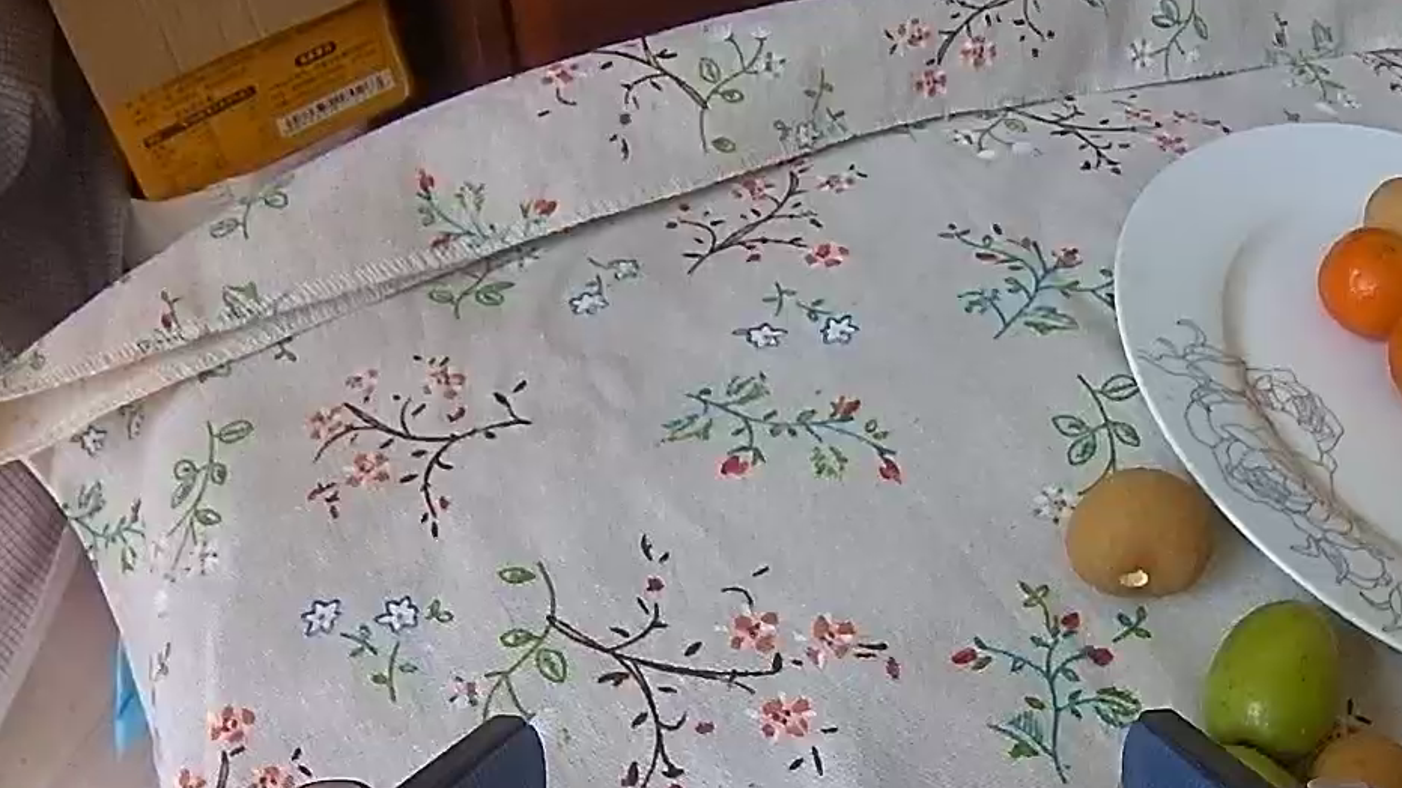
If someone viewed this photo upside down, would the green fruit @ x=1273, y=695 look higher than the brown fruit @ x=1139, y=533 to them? yes
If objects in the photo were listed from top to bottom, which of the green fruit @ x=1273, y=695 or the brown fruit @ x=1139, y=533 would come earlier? the brown fruit
